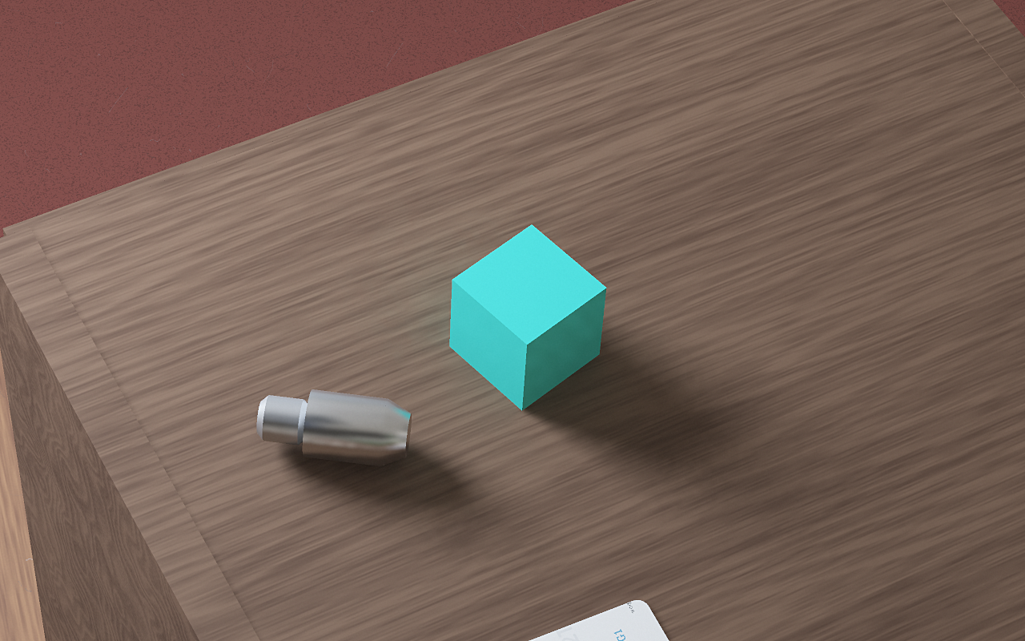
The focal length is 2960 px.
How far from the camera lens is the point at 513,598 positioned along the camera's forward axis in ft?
2.692

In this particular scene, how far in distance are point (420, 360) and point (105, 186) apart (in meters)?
1.259

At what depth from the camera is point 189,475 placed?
0.841 m

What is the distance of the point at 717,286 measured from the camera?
0.892m

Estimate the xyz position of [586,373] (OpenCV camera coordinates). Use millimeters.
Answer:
(22, 16, 870)

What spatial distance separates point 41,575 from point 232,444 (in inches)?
7.77

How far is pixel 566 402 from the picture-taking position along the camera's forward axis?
0.863 metres

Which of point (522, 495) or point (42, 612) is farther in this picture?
point (42, 612)

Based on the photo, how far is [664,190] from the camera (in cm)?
91.5

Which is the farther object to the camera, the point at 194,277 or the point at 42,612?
the point at 42,612

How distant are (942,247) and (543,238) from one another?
13.0cm

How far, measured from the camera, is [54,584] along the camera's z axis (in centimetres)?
100.2

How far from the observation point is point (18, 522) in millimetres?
1138

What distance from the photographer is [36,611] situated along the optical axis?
3.651 feet

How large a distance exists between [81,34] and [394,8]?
233 millimetres

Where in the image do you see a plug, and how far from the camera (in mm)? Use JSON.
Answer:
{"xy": [338, 426], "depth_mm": 832}

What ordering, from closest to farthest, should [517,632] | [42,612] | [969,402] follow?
1. [517,632]
2. [969,402]
3. [42,612]

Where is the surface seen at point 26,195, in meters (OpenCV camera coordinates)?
(-0.343, -0.088, 2.089)
